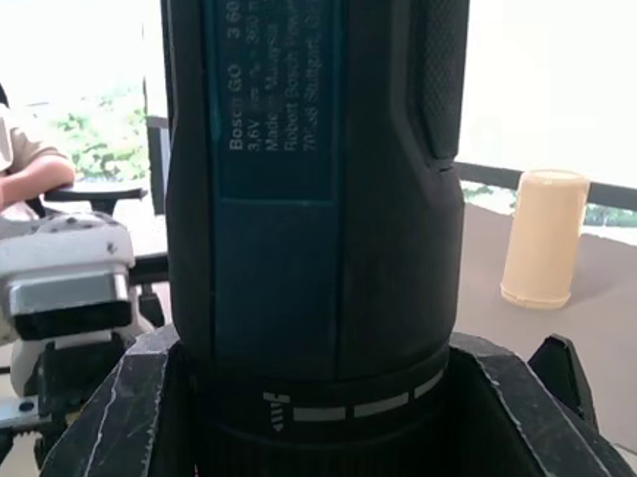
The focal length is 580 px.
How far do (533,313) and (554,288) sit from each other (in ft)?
0.094

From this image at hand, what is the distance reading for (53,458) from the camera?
2.28 inches

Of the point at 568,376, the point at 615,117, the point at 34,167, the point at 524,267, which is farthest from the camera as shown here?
the point at 34,167

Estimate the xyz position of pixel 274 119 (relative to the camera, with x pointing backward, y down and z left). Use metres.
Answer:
(-0.063, -0.013, 0.005)

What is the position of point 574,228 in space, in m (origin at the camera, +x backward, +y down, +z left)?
(-0.489, -0.007, -0.211)

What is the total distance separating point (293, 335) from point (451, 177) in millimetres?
26

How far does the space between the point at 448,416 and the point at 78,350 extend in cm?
16.7

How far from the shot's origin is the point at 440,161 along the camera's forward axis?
2.64 inches

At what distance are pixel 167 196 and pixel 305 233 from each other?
0.019 meters

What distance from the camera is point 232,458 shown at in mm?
74

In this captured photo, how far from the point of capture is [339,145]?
62mm

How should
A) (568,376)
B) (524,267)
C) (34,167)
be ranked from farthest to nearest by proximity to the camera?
1. (34,167)
2. (524,267)
3. (568,376)

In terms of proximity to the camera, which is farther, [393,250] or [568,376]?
[568,376]

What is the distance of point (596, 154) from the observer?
0.818 metres

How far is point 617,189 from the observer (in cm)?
79.6

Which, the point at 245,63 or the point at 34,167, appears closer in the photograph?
the point at 245,63

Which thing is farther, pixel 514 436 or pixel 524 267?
pixel 524 267

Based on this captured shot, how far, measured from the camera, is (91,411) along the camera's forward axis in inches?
2.51

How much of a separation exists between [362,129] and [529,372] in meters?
0.038

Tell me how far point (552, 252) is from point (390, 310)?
0.462 m

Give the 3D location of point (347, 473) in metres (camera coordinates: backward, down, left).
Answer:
(-0.071, 0.030, -0.004)

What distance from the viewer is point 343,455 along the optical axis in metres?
0.070

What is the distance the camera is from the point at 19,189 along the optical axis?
1131 mm
